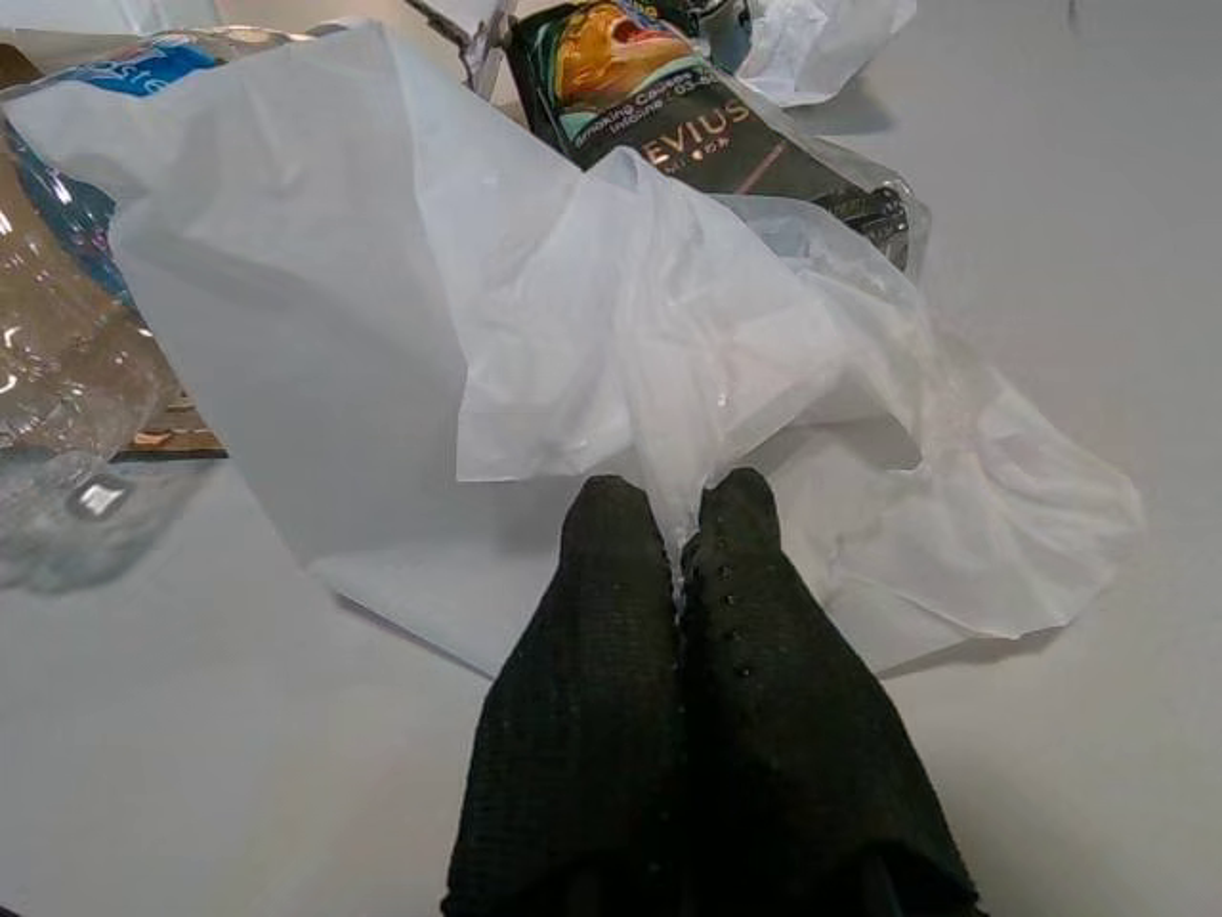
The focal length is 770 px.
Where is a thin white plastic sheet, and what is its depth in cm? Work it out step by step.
Pixel: (392, 295)
Endpoints: (117, 220), (1074, 614)
Span in the image = √((1074 - 117)² + (614 - 220)²) = 1035 px
True span ≈ 12.8 cm
Distance = focal length · true span / span in the image = 770 · 12.8 / 1035 = 9.5 cm
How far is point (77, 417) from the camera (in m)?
0.115
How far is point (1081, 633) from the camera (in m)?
0.099
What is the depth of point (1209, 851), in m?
0.082
